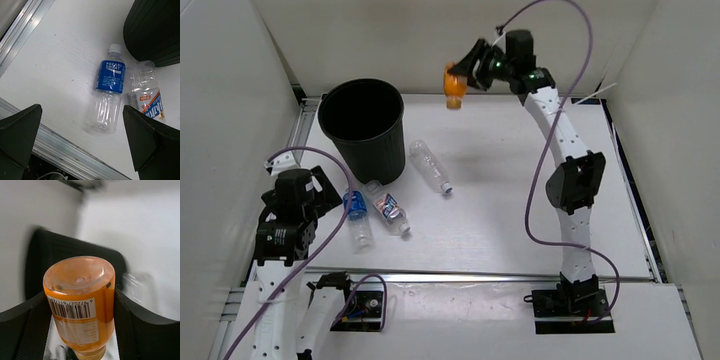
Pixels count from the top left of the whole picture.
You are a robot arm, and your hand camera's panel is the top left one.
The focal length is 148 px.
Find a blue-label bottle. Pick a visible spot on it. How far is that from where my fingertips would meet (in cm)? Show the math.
Where the fingertips would meet: pixel (81, 108), depth: about 14.9 cm
Blue-label bottle: pixel (110, 92), depth: about 32.8 cm
Ahead = object depth - fingertip depth = 32.8 - 14.9 = 17.9 cm
Right of the fingertips: about 5.7 cm
Down from the fingertips: about -1.5 cm
Straight-line distance = sqrt(ahead^2 + right^2 + down^2) = sqrt(17.9^2 + 5.7^2 + (-1.5)^2) = 18.8 cm
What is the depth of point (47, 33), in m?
0.377
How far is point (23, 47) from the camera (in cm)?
37.2
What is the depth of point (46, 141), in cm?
36.7
